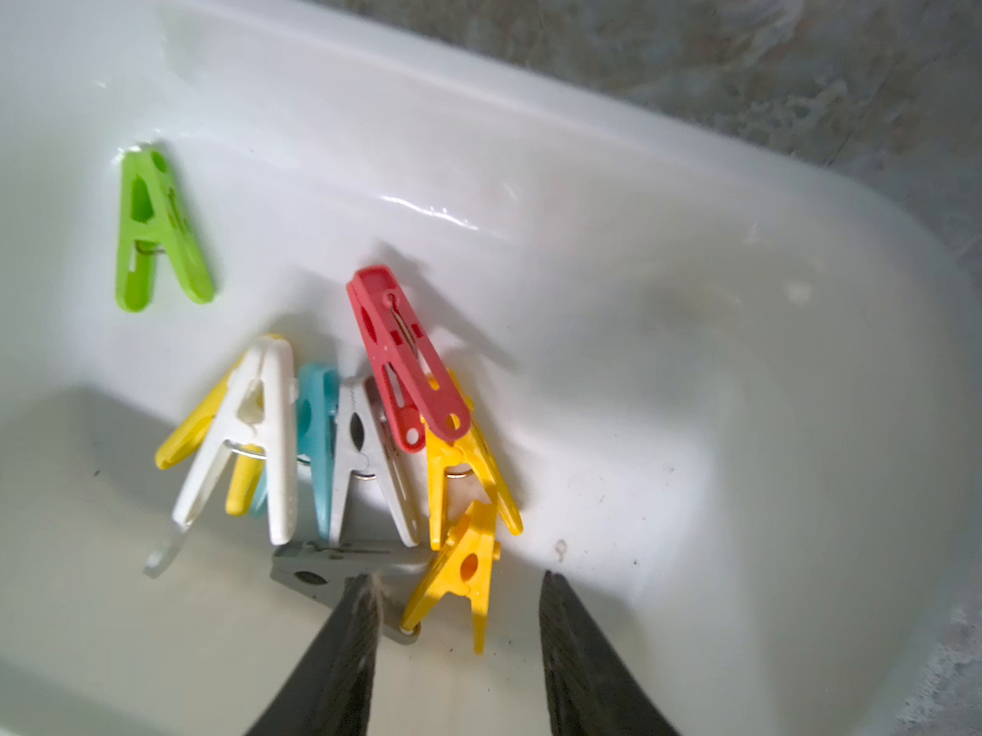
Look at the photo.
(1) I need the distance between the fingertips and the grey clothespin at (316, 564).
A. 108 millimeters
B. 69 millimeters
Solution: B. 69 millimeters
